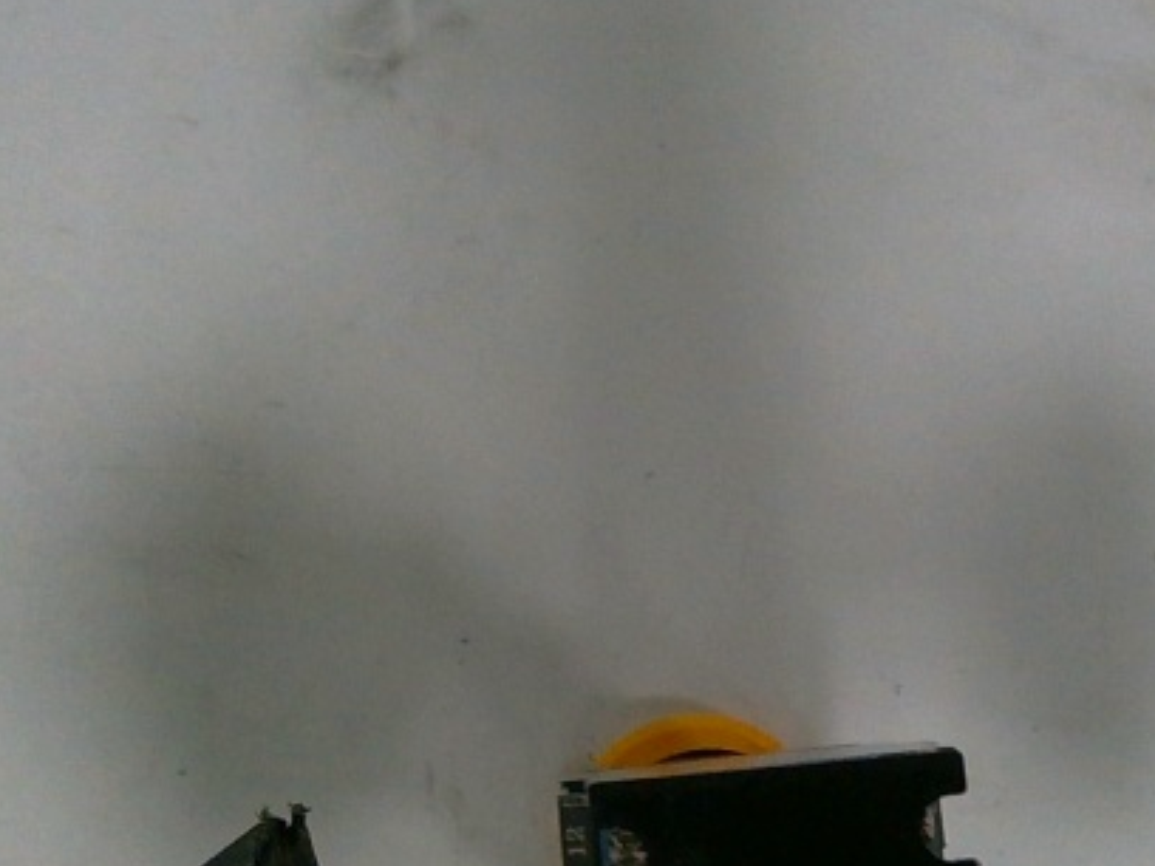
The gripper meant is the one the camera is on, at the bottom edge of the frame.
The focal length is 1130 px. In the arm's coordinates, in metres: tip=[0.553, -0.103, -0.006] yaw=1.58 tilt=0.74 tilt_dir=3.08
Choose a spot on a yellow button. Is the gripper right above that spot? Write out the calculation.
Yellow button: at (689, 737)
Going straight down, the gripper lands at: (743, 828)
Offset right in the image ≈ 0.001 m
Offset up in the image ≈ 0.013 m
Image right, in the arm's axes = (cos(yaw), sin(yaw)) = (cos(1.58), sin(1.58)) = (-0.009, 1.000)
Image up, in the arm's axes = (-sin(yaw), cos(yaw)) = (-1.000, -0.009)
Move = offset right × image right + offset up × image up = 0.001 × (-0.009, 1.000) + 0.013 × (-1.000, -0.009) = (-0.013, 0.001) m
New position = tip + move = (0.553, -0.103) + (-0.013, 0.001) = (0.540, -0.102) m
Length of the move = √((-0.013)² + 0.001²) = 0.013 m
Lined up (within 0.02 m)? 0.013 < 0.02, so yes
